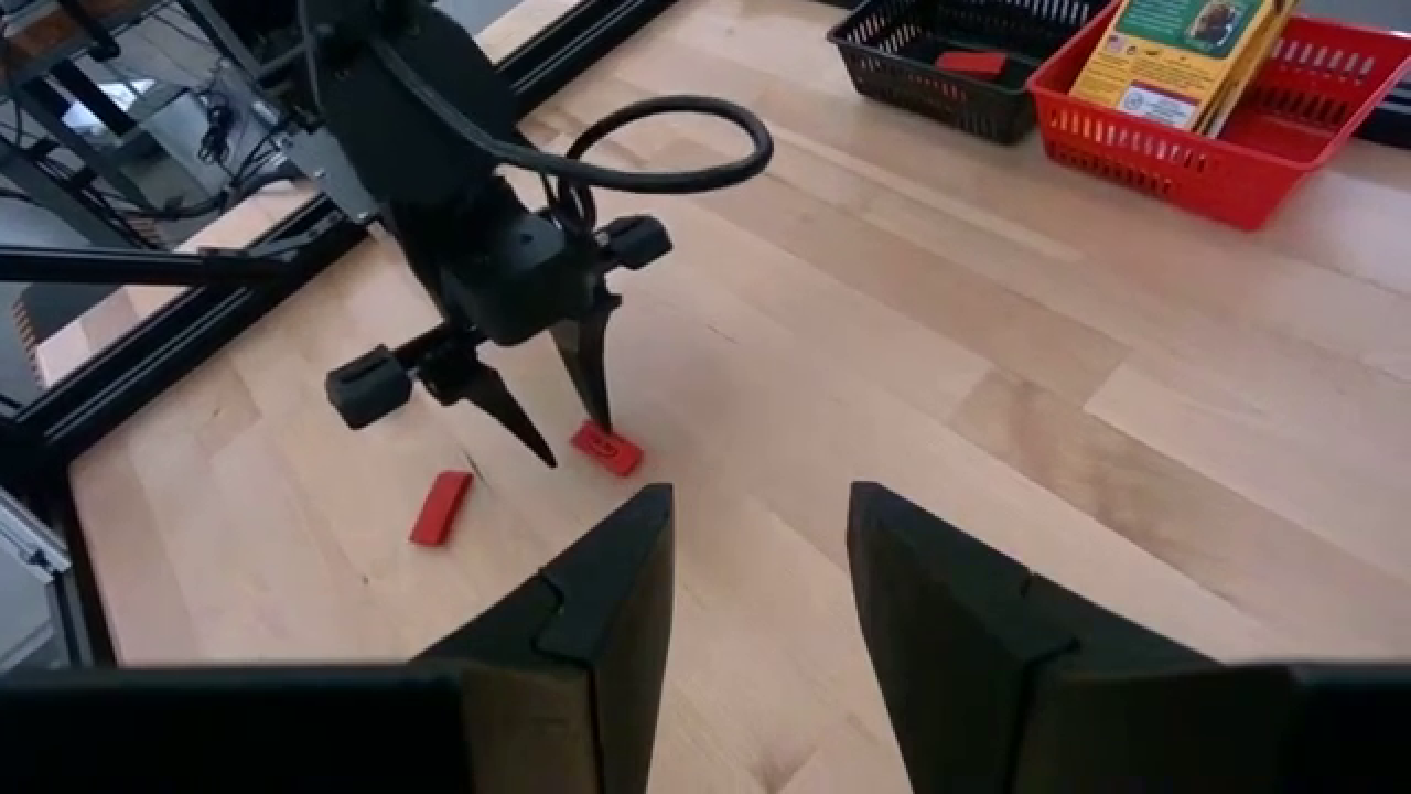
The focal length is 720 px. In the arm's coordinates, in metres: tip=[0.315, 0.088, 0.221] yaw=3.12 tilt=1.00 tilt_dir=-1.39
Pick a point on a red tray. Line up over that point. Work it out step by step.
Red tray: pixel (1231, 175)
Where the gripper would land: (896, 752)
Error right in the image ~ 0.212 m
Error up in the image ~ 0.260 m
Image right, in the arm's axes = (cos(yaw), sin(yaw)) = (cos(3.12), sin(3.12)) = (-1.000, 0.022)
Image up, in the arm's axes = (-sin(yaw), cos(yaw)) = (-0.022, -1.000)
Move = error right * image right + error up * image up = 0.212 * (-1.000, 0.022) + 0.260 * (-0.022, -1.000) = (-0.218, -0.255) m
Goal = tip + move = (0.315, 0.088) + (-0.218, -0.255) = (0.097, -0.167) m
Length of the move = sqrt((-0.218)**2 + (-0.255)**2) = 0.335 m
Lined up before moving (within 0.02 m)? 0.335 >= 0.02, so no
